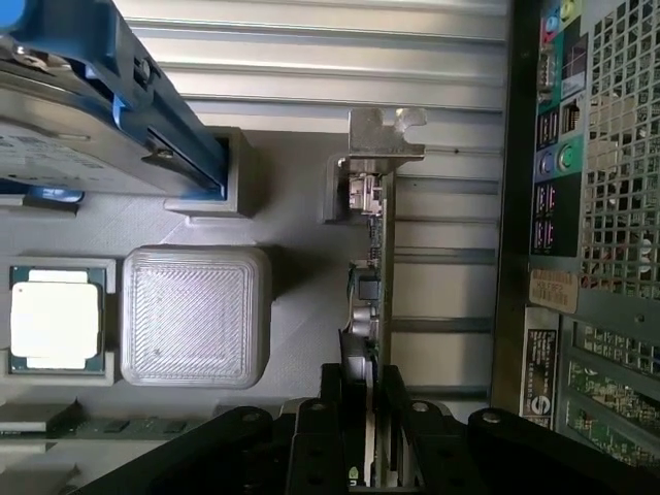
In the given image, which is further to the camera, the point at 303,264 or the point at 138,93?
the point at 303,264

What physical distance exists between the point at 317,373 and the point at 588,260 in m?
0.14

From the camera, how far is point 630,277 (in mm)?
146

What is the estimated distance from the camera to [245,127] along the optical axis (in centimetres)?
22.5

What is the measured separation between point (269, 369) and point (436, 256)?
0.368 ft

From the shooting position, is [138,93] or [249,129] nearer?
[138,93]

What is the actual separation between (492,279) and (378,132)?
13.8 centimetres

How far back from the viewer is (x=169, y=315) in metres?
0.08

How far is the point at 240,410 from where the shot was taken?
0.10 m

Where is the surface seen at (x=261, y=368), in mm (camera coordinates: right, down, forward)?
(-14, 24, 83)

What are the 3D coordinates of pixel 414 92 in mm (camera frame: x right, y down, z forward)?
(48, -90, 228)

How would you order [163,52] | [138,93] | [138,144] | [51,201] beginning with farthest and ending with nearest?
[163,52] → [51,201] → [138,144] → [138,93]

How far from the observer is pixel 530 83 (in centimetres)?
21.1

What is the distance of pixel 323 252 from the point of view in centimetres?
22.3

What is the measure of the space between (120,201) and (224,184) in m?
0.07

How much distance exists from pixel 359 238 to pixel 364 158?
0.319 feet

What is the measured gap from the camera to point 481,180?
0.23m

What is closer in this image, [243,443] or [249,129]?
[243,443]

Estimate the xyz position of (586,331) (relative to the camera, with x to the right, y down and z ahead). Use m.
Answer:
(0.128, 0.040, 0.201)

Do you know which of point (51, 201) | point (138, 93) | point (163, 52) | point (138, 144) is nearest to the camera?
point (138, 93)

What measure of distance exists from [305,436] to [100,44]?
88 mm

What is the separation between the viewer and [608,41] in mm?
163

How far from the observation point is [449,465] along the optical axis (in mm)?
77
